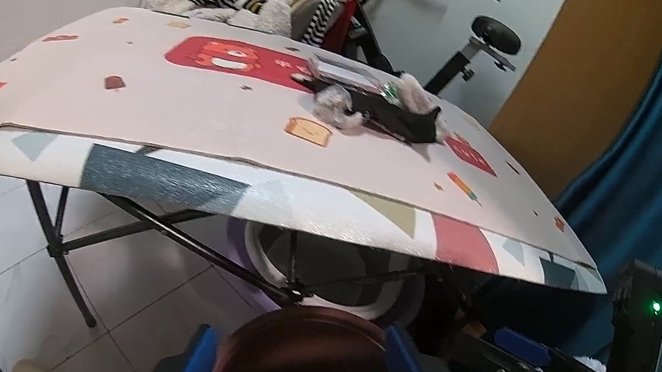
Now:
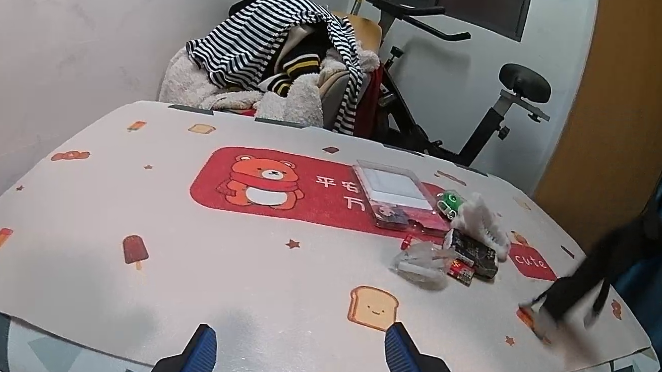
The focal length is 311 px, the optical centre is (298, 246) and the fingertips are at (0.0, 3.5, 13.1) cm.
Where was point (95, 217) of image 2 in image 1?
[81, 67]
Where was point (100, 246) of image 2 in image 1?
[84, 81]
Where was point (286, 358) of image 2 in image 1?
[226, 140]
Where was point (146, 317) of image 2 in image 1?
[118, 116]
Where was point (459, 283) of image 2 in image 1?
[392, 140]
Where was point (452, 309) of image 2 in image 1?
[383, 151]
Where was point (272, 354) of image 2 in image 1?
[215, 138]
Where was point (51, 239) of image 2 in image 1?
[42, 81]
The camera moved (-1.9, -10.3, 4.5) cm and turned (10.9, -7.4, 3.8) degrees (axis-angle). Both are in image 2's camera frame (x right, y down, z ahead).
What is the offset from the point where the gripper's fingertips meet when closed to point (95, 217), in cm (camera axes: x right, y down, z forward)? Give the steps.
Same point in image 1: (81, 67)
Lens distortion: too large to triangulate
Estimated depth: about 25.4 cm
Right of the camera: about -19.8 cm
Down from the camera: about -2.9 cm
From the fingertips = (right, down, depth) - fingertips = (-19.8, -2.9, 25.4) - (0.0, 3.5, 13.1) = (-19.8, -6.4, 12.3) cm
Would closing now pinch that exact spot? no
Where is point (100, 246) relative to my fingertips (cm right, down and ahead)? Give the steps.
Same point in image 1: (84, 81)
Lens distortion: too large to triangulate
Estimated depth: about 22.8 cm
Right of the camera: about -17.0 cm
Down from the camera: about 0.0 cm
From the fingertips = (right, down, depth) - fingertips = (-17.0, 0.0, 22.8) - (0.0, 3.5, 13.1) = (-17.0, -3.5, 9.7) cm
Would closing now pinch that exact spot? no
